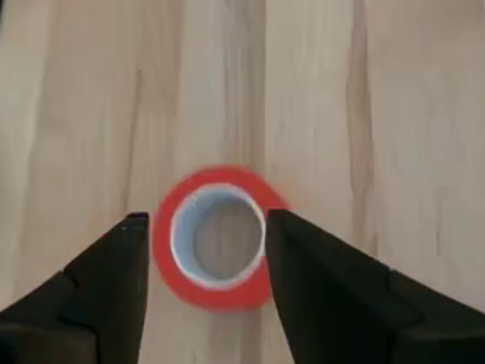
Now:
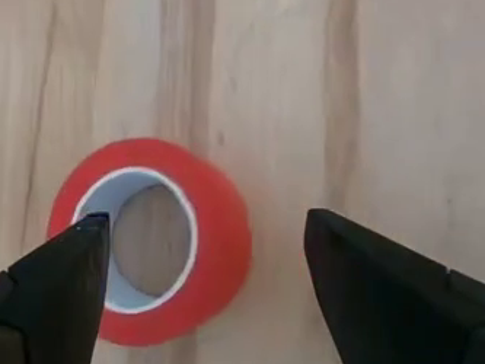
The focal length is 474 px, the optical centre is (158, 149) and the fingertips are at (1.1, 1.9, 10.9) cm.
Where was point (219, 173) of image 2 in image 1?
[274, 191]
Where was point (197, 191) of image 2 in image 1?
[263, 202]
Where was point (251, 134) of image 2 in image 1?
[295, 164]
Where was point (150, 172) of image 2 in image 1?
[231, 188]
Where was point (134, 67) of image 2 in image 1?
[206, 116]
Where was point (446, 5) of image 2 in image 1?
[430, 78]
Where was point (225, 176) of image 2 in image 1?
[278, 193]
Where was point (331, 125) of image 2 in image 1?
[354, 159]
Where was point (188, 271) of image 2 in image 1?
[258, 259]
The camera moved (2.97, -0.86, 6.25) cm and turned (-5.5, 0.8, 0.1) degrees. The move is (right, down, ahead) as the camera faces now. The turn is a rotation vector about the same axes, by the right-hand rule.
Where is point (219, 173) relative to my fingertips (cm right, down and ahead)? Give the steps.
Same point in image 1: (274, 191)
Lens distortion: small
Corrected for the turn = (274, 191) rotated by (5.5, -0.8, -0.1) degrees = (267, 145)
Disparity in x = 267 − 219 = 48 px
Pixels from centre = 267 − 158 = 109 px
Depth = (focal length × move right − pixels from centre × move ahead) / disparity = (474 × 2.97 − 109 × 6.25) / 48 = (1407.78 − 681.25) / 48 = 726.53 / 48 = 15.1 cm
Right of the camera = (x − centre x) × depth / focal length = (219 − 158) × 15.1 / 474 = 1.9 cm
Down from the camera = (y − centre y) × depth / focal length = (173 − 149) × 15.1 / 474 = 0.8 cm
Offset = (right, down, depth) − fingertips = (1.9, 0.8, 15.1) − (1.1, 1.9, 10.9) = (0.8, -1.1, 4.2) cm
Between the fingers? no
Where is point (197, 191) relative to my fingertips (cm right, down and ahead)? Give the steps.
Same point in image 1: (263, 202)
Lens distortion: small
Corrected for the turn = (263, 202) rotated by (5.5, -0.8, -0.1) degrees = (256, 156)
Disparity in x = 256 − 197 = 59 px
Pixels from centre = 256 − 158 = 98 px
Depth = (focal length × move right − pixels from centre × move ahead) / disparity = (474 × 2.97 − 98 × 6.25) / 59 = (1407.78 − 612.5) / 59 = 795.28 / 59 = 13.5 cm
Right of the camera = (x − centre x) × depth / focal length = (197 − 158) × 13.5 / 474 = 1.1 cm
Down from the camera = (y − centre y) × depth / focal length = (191 − 149) × 13.5 / 474 = 1.2 cm
Offset = (right, down, depth) − fingertips = (1.1, 1.2, 13.5) − (1.1, 1.9, 10.9) = (0.0, -0.7, 2.6) cm
Between the fingers? no
